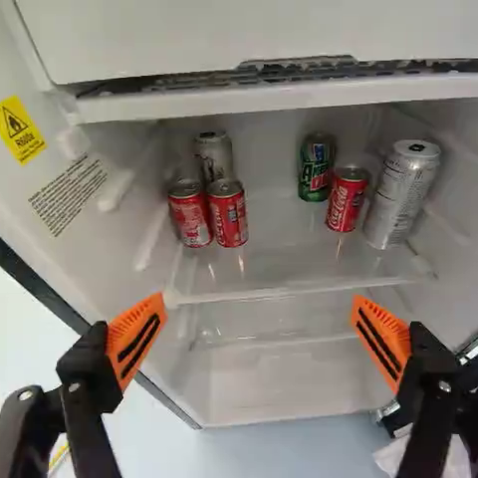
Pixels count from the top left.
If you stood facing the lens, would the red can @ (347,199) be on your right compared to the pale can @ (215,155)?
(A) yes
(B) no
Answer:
B
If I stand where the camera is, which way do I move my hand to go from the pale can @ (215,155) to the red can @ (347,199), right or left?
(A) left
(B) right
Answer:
B
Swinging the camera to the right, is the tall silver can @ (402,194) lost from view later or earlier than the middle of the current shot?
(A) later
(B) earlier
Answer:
A
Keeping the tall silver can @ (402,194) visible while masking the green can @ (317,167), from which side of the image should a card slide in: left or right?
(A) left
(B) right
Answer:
A
